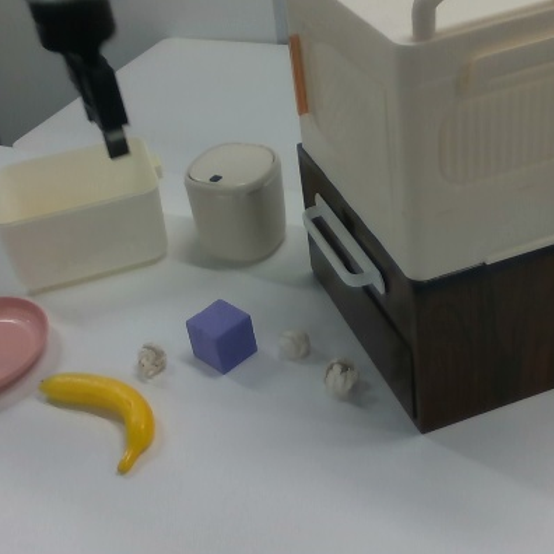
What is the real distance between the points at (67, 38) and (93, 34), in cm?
2.4
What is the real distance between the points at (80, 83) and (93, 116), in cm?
10.3
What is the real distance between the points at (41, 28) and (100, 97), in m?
0.084
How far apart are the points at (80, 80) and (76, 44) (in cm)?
4.3
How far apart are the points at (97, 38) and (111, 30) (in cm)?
2.0
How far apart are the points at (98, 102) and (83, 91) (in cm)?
3.9
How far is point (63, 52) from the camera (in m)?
0.799
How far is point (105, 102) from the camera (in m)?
0.798
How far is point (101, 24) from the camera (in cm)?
79.8
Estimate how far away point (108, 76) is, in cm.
78.9
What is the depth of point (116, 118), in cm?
81.3
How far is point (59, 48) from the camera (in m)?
0.797
